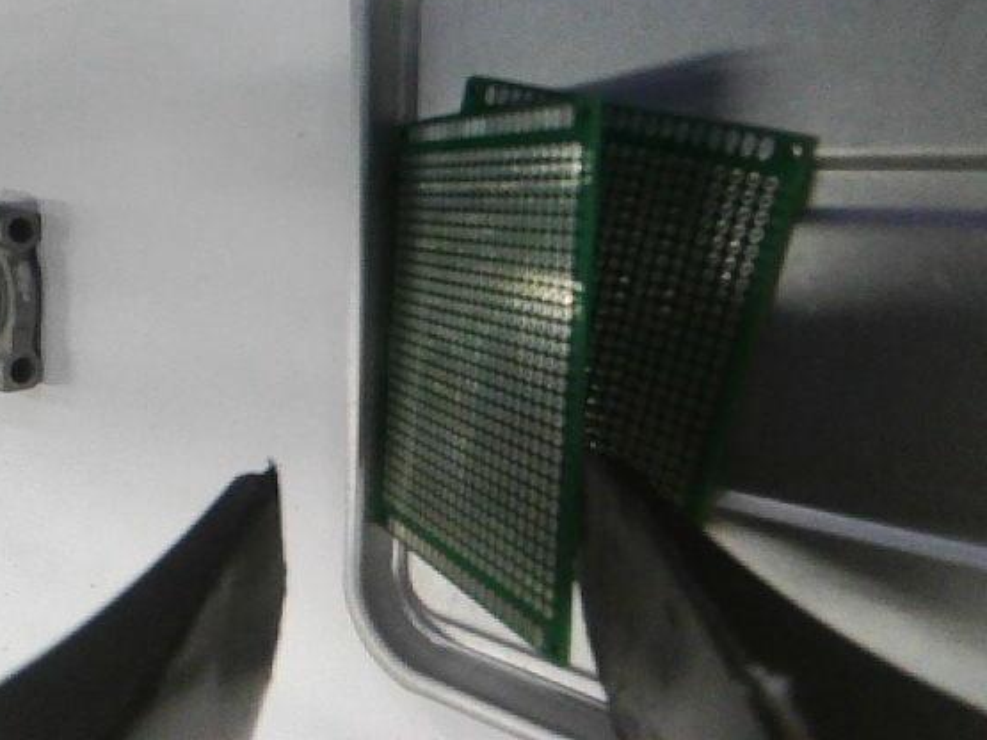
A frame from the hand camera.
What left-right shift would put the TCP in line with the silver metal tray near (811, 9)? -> right by 0.052 m
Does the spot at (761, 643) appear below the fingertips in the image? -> yes
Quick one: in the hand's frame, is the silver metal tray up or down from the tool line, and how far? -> up by 0.065 m
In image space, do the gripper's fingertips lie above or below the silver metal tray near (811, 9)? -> below
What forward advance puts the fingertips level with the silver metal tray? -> 0.031 m
